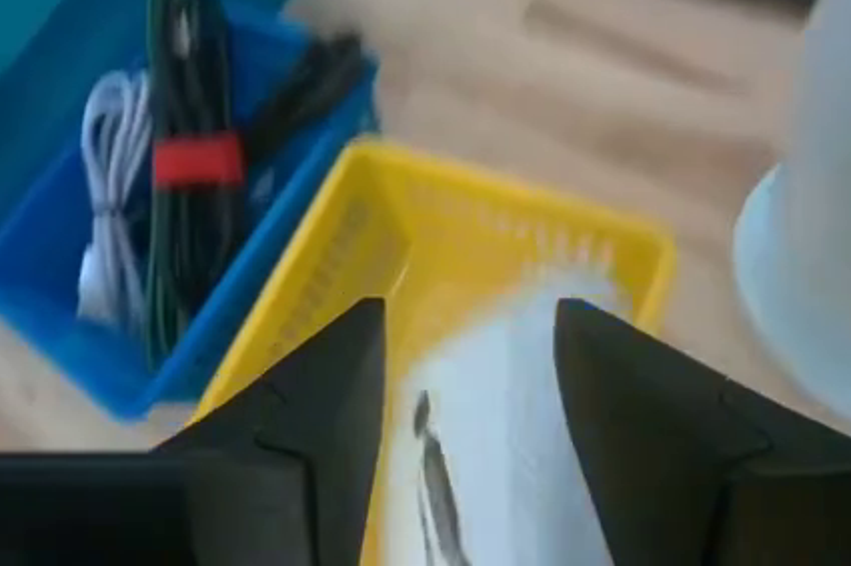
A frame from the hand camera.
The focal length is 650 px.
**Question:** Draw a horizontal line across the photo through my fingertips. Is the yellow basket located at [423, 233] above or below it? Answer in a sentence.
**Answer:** The yellow basket located at [423, 233] appears above the fingertips in the photo.

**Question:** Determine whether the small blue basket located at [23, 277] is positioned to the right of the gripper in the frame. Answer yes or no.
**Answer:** No

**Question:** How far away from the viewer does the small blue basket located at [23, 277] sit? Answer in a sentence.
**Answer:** It's roughly 0.268m from the lens.

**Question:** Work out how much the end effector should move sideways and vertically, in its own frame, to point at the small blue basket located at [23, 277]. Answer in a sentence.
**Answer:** Go 0.173m to the left and 0.064m down.

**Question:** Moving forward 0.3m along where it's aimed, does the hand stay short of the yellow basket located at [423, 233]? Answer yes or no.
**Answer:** No

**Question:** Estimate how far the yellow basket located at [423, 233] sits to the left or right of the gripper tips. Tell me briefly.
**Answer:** 0.006m to the left, approximately.

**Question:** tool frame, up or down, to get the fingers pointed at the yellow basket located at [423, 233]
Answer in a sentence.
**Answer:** It's down.

